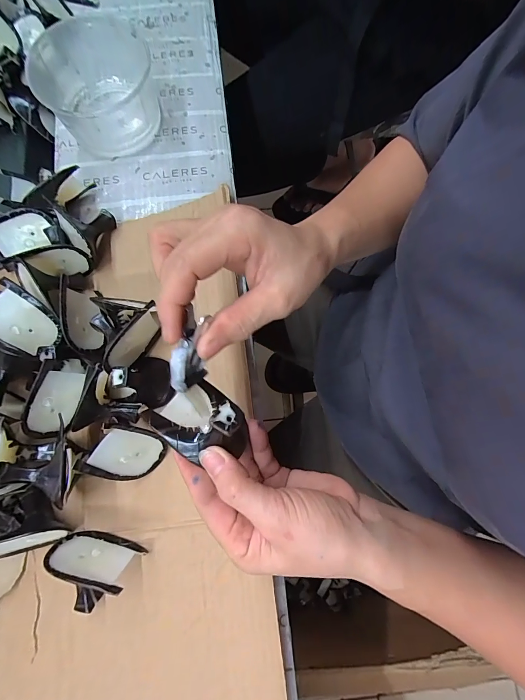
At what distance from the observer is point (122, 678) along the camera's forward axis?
0.26m

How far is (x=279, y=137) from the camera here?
0.63m

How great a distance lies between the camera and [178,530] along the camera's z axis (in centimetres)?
28.1

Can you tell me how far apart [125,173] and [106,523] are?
14.00 inches

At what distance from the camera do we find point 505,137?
18.7 centimetres

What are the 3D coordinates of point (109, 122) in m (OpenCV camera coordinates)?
(-0.150, -0.223, 0.326)

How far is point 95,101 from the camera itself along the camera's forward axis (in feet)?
1.27

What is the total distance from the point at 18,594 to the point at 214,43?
61.1 cm

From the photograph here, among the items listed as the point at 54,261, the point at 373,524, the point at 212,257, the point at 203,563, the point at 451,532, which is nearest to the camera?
the point at 212,257

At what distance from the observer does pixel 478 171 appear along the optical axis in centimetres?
19.4

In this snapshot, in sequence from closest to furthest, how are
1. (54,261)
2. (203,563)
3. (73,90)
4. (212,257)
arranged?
1. (212,257)
2. (203,563)
3. (54,261)
4. (73,90)

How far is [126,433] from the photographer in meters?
0.26

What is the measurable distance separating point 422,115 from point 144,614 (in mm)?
496

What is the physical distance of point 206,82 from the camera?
1.308 feet

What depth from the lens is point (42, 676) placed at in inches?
10.51

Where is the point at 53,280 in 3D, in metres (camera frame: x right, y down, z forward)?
(-0.195, -0.065, 0.311)

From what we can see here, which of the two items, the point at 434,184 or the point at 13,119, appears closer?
the point at 434,184

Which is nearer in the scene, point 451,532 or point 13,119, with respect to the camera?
point 451,532

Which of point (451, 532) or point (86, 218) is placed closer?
point (451, 532)

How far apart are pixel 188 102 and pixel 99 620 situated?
522 mm

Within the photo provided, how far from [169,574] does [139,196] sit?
368 millimetres

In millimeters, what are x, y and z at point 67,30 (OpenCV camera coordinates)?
(-204, -333, 347)

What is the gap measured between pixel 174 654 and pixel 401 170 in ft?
1.44
